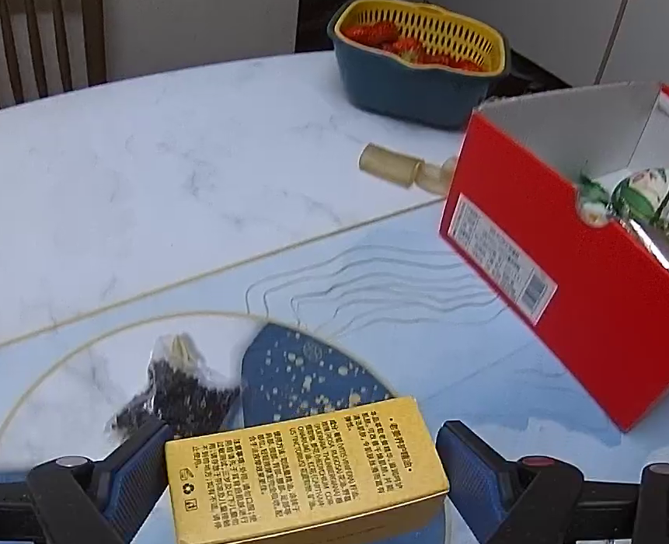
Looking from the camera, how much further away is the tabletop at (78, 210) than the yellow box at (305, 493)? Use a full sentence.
Behind the yellow box at (305, 493), at a greater camera distance, sits the tabletop at (78, 210), by 28.1 cm.
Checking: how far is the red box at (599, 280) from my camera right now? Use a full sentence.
From where the picture was taken, the red box at (599, 280) is about 31.7 cm away.
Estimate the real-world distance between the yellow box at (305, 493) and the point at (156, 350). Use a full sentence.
The distance separating the yellow box at (305, 493) and the point at (156, 350) is roughly 22.7 cm.
